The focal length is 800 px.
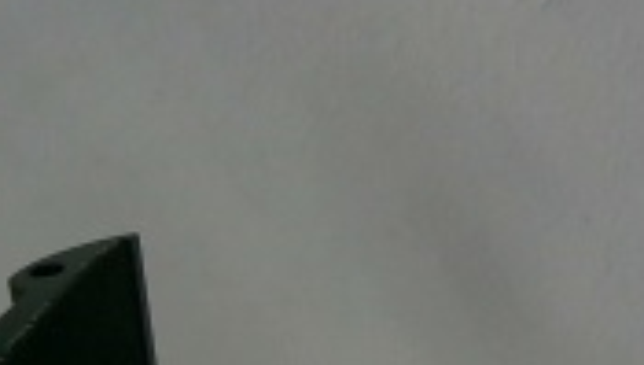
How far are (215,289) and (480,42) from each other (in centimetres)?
8.6

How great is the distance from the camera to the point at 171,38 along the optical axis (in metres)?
0.19

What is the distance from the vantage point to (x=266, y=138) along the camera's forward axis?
19.1 cm

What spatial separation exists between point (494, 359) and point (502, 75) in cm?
6.9

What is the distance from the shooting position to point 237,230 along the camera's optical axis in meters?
0.19

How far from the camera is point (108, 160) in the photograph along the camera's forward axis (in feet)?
0.64

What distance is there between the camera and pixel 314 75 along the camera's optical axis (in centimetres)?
18.8

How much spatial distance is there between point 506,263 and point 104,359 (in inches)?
4.60

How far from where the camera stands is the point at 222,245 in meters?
0.20

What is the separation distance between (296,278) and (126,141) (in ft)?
0.17

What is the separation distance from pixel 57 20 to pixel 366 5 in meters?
0.07

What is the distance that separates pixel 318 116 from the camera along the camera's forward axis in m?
0.19

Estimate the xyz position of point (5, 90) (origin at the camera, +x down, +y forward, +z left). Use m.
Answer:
(-0.021, 0.196, 0.071)

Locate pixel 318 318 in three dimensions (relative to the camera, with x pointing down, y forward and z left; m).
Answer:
(0.033, 0.195, 0.000)

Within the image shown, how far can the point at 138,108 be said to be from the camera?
0.634 ft

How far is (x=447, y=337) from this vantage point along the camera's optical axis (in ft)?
0.63

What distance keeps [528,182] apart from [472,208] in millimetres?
15

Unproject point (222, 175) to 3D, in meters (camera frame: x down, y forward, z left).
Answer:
(-0.002, 0.193, 0.022)
